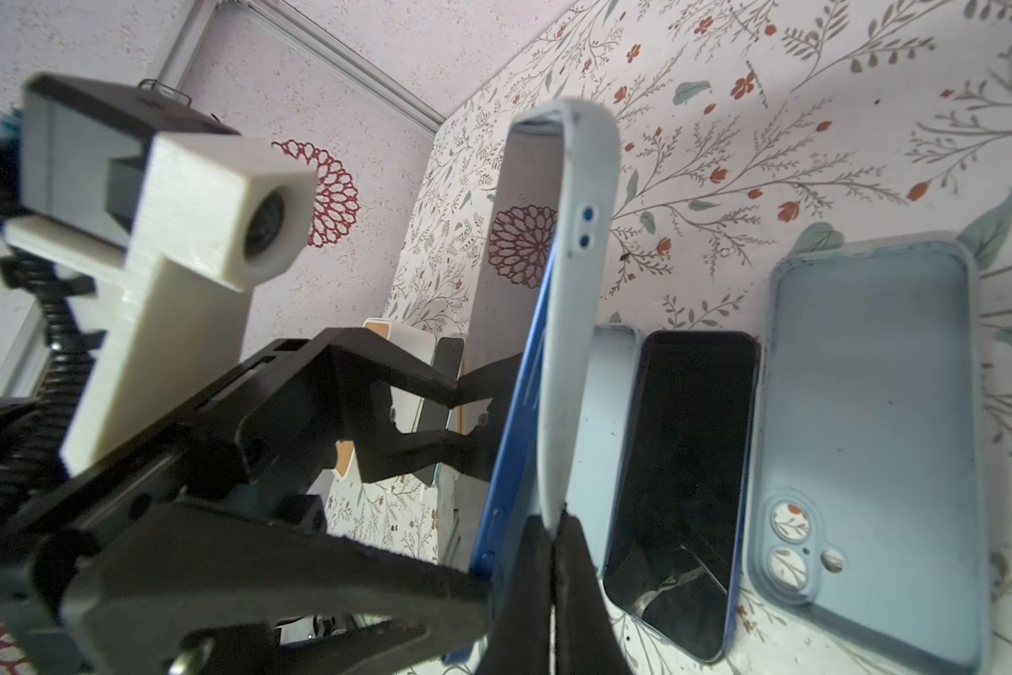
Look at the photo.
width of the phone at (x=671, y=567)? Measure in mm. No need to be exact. 71
